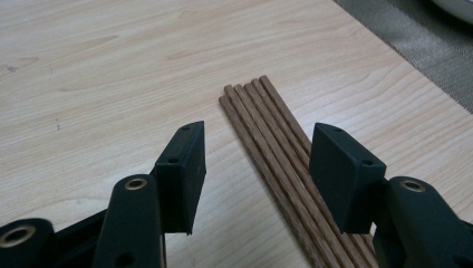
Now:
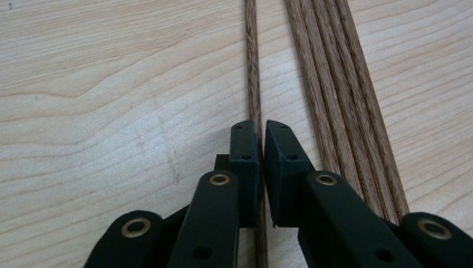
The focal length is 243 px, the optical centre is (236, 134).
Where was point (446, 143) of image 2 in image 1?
hidden
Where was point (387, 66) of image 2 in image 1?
hidden
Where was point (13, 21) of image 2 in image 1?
[61, 140]
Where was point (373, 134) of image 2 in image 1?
hidden
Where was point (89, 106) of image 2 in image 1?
hidden
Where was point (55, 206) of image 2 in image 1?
out of view
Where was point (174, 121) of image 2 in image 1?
hidden
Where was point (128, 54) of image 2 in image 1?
[147, 159]
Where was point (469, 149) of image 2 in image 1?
hidden
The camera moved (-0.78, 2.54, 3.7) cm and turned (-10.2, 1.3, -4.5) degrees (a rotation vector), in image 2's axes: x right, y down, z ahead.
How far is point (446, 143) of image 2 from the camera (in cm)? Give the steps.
Match in image 1: hidden, so can't triangulate
Depth ~ 11.9 cm
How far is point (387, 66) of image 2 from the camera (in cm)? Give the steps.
Match in image 1: hidden, so can't triangulate
Depth ~ 13.3 cm
